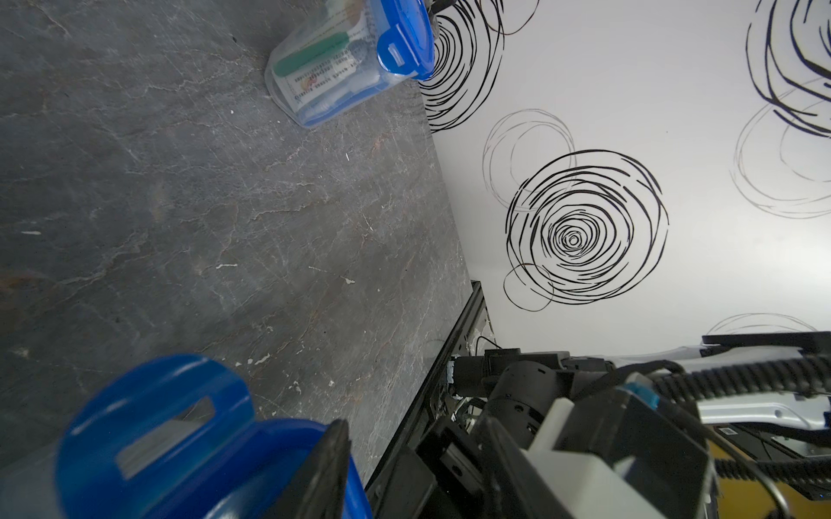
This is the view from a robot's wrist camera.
**How does the arm need to move the fingertips, in the gripper frame, to reach the container at pixel <362, 46>?
A) 0.04 m to the left; 0.13 m down; 0.22 m forward B) 0.04 m to the left; 0.13 m up; 0.22 m forward C) 0.04 m to the right; 0.13 m up; 0.22 m forward D) 0.04 m to the right; 0.13 m down; 0.22 m forward**
B

**The distance from the gripper fingertips to the blue lid at pixel <405, 44> is what?
A) 0.11 m B) 0.24 m C) 0.05 m**
B

